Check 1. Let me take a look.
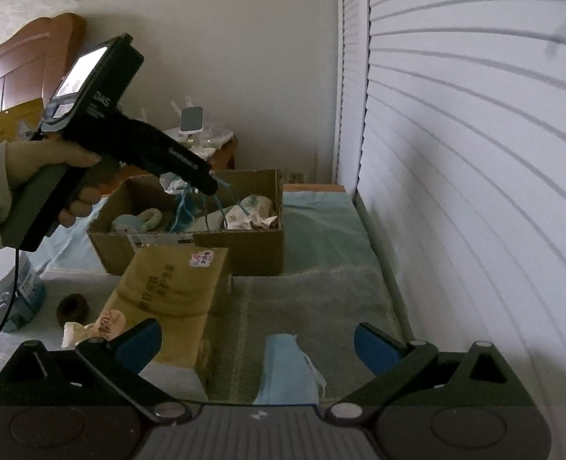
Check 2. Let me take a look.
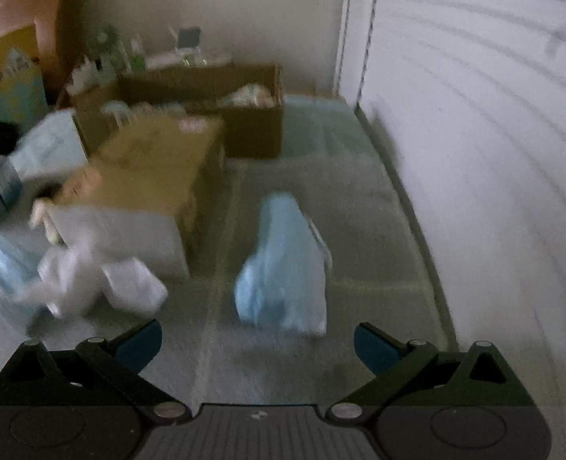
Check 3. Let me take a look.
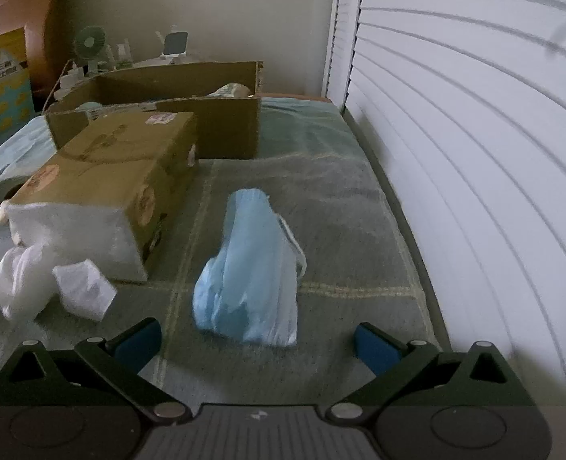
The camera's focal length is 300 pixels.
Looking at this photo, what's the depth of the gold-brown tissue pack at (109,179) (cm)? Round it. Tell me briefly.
Maybe 14 centimetres.
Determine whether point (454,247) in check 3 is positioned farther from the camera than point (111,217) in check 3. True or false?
true
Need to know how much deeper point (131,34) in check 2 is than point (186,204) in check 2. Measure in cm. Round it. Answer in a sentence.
Point (131,34) in check 2 is 60 centimetres farther back.
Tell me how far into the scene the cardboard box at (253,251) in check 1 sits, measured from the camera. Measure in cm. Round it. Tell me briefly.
31 centimetres or so.
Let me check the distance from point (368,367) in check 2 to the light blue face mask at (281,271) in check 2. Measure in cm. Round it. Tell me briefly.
Approximately 7 centimetres.
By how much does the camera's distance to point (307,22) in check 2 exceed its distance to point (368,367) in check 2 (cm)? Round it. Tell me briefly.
by 67 centimetres
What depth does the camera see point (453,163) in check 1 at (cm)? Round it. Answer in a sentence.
It's 21 centimetres away.
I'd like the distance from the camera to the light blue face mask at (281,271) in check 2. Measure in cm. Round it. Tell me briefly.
About 16 centimetres from the camera.
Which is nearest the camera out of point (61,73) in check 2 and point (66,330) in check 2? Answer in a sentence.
Point (66,330) in check 2 sits closer.
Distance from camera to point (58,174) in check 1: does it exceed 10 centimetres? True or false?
true
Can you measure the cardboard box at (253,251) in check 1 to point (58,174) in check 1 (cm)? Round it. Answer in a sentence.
I get 20 centimetres.
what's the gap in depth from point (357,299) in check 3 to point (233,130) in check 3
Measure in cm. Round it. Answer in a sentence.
It's 9 centimetres farther away.
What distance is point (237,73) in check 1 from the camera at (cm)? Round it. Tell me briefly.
87 centimetres from the camera.
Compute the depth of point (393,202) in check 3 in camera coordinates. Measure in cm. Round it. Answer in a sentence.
I'd say 27 centimetres.
